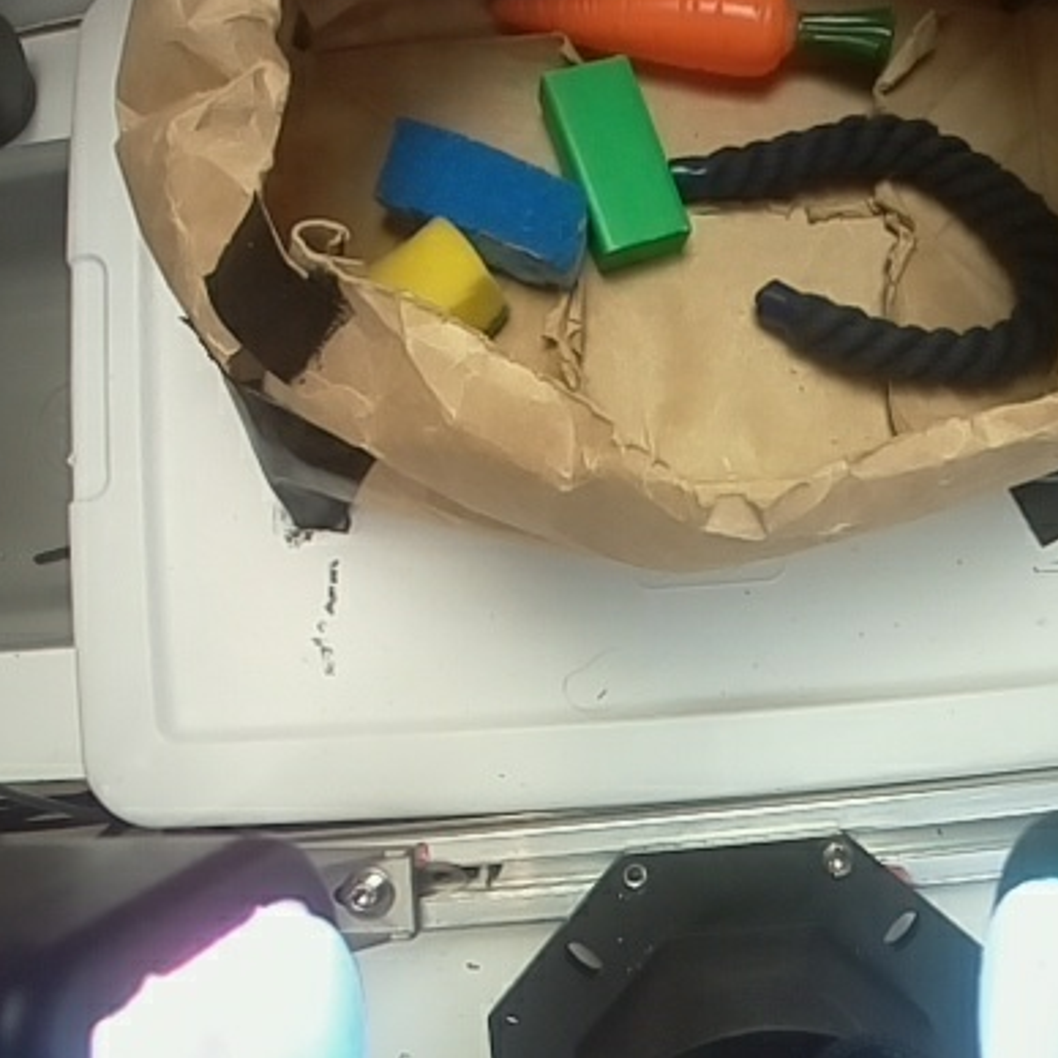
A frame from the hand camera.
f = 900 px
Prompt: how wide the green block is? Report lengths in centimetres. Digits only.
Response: 3.0

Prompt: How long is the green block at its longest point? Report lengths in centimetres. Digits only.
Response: 6.7

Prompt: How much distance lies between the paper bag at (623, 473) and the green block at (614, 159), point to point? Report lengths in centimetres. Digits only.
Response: 15.0

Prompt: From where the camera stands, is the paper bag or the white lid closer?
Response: paper bag

